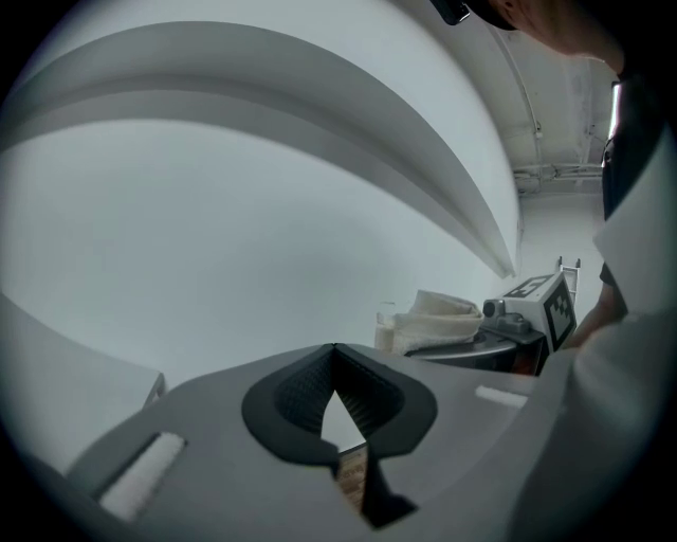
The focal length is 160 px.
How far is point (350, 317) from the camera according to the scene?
1.459ft

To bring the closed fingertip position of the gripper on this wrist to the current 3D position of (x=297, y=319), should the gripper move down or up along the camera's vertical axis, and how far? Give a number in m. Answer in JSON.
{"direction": "down", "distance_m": 0.072}

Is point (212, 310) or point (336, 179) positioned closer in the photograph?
point (212, 310)

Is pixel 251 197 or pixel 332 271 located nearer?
pixel 251 197

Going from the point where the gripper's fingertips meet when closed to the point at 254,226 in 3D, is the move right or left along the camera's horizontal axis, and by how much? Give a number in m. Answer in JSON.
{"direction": "left", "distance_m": 0.175}

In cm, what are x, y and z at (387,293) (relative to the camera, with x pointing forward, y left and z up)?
(50.5, -17.3, -8.4)

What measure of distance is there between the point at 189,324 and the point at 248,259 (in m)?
0.198

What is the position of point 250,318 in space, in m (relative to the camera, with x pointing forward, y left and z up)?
(0.326, 0.190, -0.113)

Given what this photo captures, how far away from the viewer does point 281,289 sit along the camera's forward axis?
35.1cm

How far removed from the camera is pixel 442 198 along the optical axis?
630 millimetres

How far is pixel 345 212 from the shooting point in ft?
1.304

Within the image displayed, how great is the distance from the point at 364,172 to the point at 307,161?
0.168m

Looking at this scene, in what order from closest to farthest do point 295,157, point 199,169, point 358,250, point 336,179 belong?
point 199,169 < point 295,157 < point 336,179 < point 358,250

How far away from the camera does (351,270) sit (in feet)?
1.407

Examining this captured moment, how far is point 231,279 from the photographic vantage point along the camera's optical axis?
0.299 metres

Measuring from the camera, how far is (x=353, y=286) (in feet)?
1.440

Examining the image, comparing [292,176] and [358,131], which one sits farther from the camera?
[358,131]

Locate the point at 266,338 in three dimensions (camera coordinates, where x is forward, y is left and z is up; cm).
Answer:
(34.5, 16.3, -16.7)

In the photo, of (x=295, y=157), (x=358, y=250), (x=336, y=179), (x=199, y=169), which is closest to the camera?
(x=199, y=169)

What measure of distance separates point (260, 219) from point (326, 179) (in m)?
0.184

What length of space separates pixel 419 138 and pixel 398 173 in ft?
0.443

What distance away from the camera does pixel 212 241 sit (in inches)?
10.68

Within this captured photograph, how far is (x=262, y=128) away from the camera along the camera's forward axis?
10.68 inches

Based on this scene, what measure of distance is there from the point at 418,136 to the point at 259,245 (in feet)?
1.683

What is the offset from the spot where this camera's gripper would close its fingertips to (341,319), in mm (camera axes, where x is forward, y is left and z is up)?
(321, -9, -89)

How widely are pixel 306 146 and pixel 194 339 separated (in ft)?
1.688

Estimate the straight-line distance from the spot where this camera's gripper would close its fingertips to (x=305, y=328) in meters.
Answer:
0.305
